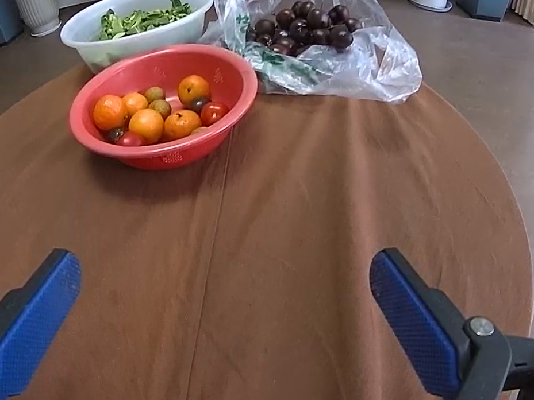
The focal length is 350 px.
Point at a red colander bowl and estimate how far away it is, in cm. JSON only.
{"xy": [230, 74], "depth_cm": 38.2}
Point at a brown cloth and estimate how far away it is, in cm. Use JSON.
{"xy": [224, 354], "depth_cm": 20.7}
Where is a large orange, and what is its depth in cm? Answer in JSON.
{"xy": [148, 124], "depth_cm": 35.3}
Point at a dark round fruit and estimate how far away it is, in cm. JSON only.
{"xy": [339, 15], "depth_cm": 44.6}
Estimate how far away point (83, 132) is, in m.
0.31
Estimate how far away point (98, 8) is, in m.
0.55
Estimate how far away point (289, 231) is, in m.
0.28
